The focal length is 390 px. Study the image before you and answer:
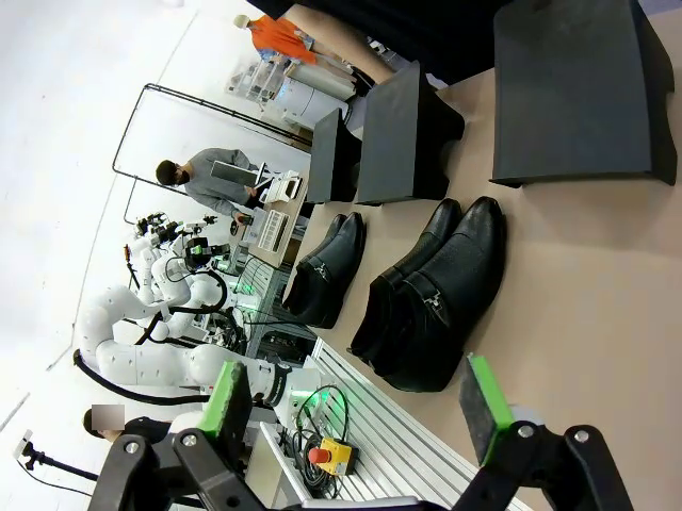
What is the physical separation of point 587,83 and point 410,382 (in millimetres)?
403

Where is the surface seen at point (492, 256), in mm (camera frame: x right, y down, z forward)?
(186, -9, 452)

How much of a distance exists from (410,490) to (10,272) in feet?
18.091

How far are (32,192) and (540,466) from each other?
18.628 ft

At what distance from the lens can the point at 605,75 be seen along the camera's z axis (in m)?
0.280

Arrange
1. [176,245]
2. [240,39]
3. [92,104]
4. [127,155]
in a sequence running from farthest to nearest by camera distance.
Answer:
[240,39] → [92,104] → [127,155] → [176,245]

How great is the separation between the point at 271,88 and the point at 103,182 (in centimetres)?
262.9

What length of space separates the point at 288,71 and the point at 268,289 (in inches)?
126.23

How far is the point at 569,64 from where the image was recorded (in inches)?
12.62

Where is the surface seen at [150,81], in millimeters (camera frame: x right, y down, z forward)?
(-2690, -2560, 4542)

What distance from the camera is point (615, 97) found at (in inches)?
10.80

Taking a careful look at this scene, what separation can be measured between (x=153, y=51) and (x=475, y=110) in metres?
5.603

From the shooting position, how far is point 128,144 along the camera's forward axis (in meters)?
3.631

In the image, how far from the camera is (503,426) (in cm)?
9.3

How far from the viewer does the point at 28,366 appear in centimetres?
336.8

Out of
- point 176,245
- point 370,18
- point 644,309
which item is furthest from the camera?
point 176,245

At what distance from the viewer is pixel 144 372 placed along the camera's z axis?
0.898 m

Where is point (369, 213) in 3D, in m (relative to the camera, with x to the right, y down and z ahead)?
(0.062, -0.114, 0.871)

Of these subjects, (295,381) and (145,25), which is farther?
(145,25)

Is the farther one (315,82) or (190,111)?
(315,82)

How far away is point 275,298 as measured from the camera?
2189 mm

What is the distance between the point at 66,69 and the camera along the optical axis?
389.2cm
